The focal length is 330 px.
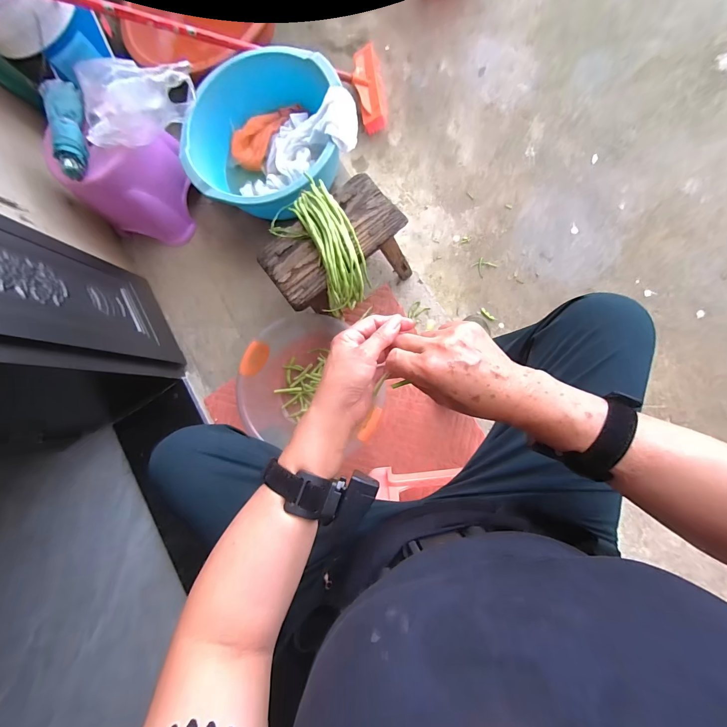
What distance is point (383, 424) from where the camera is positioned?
777 millimetres

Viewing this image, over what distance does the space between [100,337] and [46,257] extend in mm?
151

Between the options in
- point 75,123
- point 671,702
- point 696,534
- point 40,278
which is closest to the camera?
point 671,702

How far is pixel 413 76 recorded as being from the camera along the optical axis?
83.6 centimetres

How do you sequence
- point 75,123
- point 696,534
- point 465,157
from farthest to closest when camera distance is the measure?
1. point 465,157
2. point 75,123
3. point 696,534

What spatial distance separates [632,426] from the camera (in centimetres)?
24.9

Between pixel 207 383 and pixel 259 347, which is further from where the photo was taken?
pixel 207 383

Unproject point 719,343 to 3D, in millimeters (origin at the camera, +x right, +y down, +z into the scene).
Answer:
(804, -46, 745)

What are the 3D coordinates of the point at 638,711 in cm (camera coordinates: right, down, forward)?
(10.7, 13.5, 12.8)

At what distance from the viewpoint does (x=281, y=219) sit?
632mm

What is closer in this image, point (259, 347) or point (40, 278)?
point (40, 278)

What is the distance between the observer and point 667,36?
71.3cm

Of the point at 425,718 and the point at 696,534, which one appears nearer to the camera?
the point at 425,718

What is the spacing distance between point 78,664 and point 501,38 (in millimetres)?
1646

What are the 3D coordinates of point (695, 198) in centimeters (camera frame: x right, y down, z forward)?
(76.2, -37.9, 75.8)

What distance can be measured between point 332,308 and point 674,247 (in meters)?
0.821

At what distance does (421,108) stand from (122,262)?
2.693ft

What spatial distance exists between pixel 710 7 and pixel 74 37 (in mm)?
1300

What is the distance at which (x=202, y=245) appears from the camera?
2.648 feet

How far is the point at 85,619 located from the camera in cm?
66.9

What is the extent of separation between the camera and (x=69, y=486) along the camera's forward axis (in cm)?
71.2

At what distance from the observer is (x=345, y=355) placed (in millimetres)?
312

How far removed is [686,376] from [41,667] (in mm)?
1476
